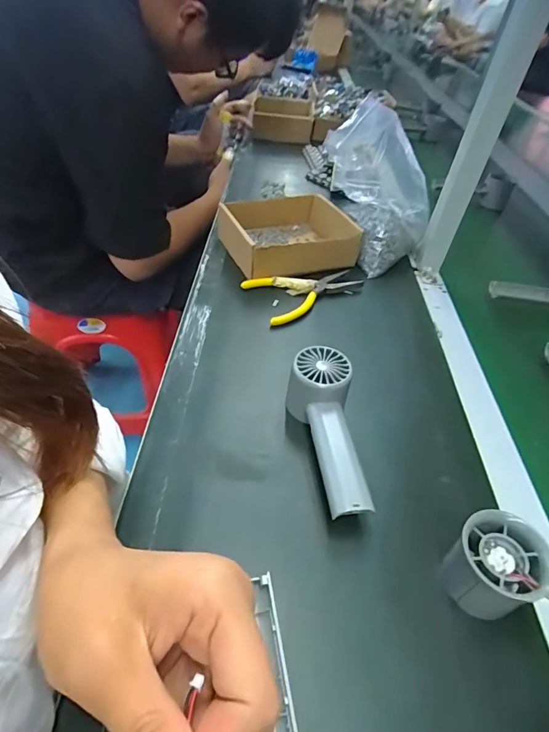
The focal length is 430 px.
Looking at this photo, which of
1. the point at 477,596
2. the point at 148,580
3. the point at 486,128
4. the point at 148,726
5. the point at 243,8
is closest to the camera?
the point at 148,726

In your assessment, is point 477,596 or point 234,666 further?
point 477,596

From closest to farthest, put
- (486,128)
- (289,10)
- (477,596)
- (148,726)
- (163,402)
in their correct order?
(148,726), (477,596), (163,402), (486,128), (289,10)

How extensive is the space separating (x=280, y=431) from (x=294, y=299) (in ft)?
0.72

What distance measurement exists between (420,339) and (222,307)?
242 mm

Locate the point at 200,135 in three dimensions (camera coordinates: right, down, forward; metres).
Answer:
(-0.167, -0.523, 0.986)

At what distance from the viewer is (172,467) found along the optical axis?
352 millimetres

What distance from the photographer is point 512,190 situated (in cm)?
85.1

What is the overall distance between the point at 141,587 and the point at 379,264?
551mm

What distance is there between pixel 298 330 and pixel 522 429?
349 mm

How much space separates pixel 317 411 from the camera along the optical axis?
0.39 m

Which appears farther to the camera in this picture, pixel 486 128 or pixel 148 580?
pixel 486 128

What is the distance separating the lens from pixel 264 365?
0.47 meters

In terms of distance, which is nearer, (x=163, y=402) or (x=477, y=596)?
(x=477, y=596)

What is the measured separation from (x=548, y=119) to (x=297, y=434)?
2188mm

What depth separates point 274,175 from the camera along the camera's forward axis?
916 millimetres

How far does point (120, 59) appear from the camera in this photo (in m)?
0.63

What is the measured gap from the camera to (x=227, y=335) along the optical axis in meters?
0.49

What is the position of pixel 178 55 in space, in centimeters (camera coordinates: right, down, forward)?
(-15.7, -51.0, 71.2)

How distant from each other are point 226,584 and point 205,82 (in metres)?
1.50

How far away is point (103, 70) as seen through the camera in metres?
0.65

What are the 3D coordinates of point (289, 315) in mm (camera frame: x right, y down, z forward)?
(18, -60, 515)

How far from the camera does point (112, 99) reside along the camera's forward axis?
67.3 centimetres
